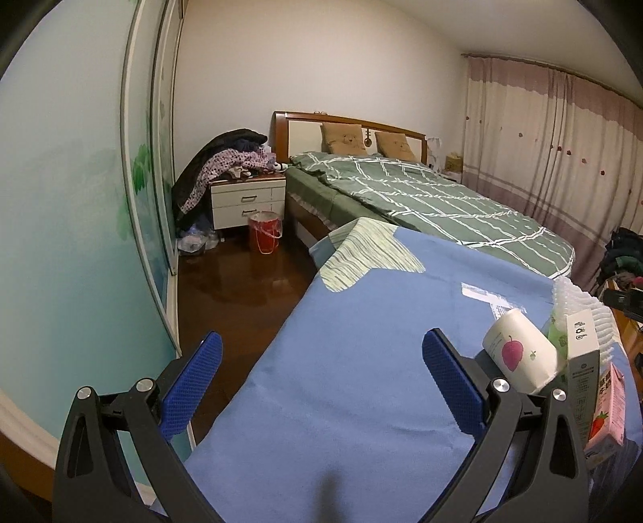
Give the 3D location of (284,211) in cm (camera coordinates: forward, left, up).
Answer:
(192.7, 27.8, 43.6)

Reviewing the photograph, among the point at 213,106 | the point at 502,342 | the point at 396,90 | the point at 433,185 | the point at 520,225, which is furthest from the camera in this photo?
the point at 396,90

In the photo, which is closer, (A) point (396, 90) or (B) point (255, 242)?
(B) point (255, 242)

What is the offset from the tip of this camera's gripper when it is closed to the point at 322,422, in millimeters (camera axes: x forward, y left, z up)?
(17, -2, -74)

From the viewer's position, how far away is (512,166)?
2134 millimetres

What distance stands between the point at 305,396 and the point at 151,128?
138.9 cm

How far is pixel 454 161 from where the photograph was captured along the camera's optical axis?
9.472ft

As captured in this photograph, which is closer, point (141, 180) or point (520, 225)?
point (141, 180)

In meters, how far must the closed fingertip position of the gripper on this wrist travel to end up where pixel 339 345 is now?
0.090

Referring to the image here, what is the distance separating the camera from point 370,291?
0.281 metres

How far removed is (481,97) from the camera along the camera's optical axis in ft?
7.120

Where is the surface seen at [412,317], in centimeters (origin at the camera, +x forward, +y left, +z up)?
(24.7, -9.9, -5.5)

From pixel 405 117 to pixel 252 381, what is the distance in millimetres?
3037

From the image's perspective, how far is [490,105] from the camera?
2.104 metres

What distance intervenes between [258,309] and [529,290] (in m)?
1.246

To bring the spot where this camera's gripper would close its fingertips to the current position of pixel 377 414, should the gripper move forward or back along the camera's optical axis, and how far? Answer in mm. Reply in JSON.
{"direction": "forward", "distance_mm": 24}

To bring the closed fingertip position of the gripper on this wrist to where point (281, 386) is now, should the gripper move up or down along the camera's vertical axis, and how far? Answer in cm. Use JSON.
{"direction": "down", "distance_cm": 5.7}

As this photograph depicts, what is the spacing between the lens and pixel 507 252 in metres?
0.882

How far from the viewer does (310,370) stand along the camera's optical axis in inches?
7.32

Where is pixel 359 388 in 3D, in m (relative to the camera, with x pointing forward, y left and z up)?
(0.174, -0.032, -0.095)

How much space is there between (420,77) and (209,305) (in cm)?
319.2

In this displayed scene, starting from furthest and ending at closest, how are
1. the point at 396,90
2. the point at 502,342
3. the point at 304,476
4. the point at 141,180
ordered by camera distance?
the point at 396,90
the point at 141,180
the point at 502,342
the point at 304,476

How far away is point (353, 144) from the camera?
6.809 ft

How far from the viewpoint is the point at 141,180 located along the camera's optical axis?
2.753 ft

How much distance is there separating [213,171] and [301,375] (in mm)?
1745

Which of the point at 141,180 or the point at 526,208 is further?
the point at 526,208

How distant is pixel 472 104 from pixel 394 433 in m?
3.780
